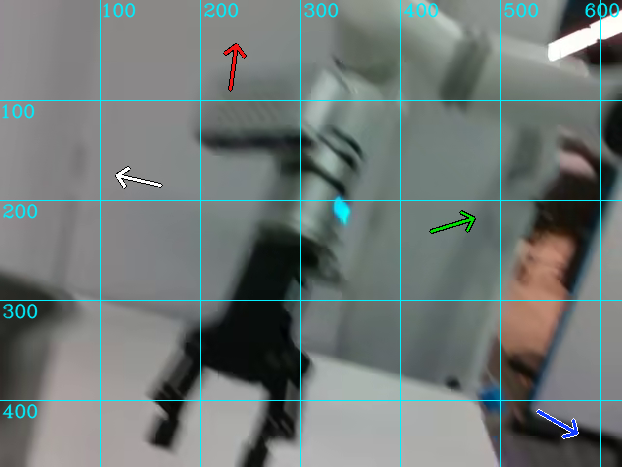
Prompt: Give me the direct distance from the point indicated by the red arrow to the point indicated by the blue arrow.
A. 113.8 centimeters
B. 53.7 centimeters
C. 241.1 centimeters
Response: C

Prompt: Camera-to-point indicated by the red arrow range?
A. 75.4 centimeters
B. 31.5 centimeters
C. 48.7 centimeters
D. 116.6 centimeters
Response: A

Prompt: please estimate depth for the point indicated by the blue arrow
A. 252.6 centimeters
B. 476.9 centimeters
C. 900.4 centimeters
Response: A

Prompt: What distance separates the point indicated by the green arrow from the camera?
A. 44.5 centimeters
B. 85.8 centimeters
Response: B

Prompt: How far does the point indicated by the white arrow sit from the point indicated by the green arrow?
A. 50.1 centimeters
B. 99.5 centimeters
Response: A

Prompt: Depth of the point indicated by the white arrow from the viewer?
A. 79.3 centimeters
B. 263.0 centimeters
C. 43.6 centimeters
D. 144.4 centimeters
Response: A

